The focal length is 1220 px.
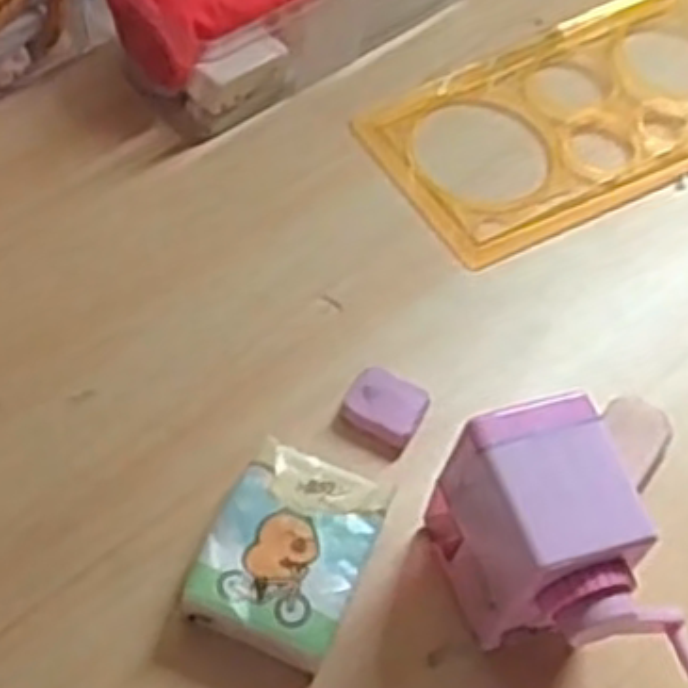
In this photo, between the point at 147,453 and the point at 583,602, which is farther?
the point at 147,453

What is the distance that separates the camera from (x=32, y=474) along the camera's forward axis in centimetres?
46.3

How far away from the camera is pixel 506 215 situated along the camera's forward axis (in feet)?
1.857

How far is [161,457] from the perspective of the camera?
1.569 ft

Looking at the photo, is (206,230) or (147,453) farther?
(206,230)

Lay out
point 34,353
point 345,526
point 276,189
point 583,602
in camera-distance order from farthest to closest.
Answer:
1. point 276,189
2. point 34,353
3. point 345,526
4. point 583,602

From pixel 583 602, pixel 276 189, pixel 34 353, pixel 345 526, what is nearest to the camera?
pixel 583 602

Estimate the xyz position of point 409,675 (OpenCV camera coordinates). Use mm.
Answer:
(23, 119, 438)

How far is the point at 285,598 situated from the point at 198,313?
5.62 inches

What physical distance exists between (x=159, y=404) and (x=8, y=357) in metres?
0.065

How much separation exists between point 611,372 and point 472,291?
0.067 metres

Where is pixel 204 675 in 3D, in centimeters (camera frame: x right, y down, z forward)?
(-5.0, 11.8, 42.8)

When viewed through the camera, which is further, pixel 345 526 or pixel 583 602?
pixel 345 526

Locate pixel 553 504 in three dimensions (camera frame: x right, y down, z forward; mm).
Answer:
(65, 51, 394)

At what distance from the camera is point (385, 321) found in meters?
0.524

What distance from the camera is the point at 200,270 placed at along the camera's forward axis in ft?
1.730

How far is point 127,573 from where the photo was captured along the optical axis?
0.445 m

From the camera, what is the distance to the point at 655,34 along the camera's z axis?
2.105 feet

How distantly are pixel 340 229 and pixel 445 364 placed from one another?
0.263 ft

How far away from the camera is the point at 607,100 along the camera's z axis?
2.010 feet

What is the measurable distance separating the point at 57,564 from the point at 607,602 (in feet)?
0.639

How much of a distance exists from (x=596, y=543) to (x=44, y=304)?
246 mm

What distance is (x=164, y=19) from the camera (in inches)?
21.27
